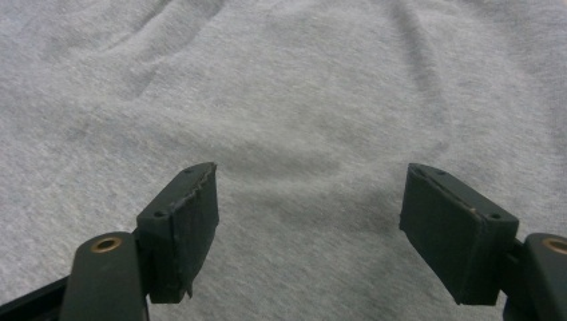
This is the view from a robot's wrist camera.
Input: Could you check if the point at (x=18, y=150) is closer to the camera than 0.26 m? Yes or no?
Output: yes
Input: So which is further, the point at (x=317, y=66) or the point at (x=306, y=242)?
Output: the point at (x=317, y=66)
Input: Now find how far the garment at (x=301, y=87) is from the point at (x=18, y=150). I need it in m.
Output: approximately 0.144 m
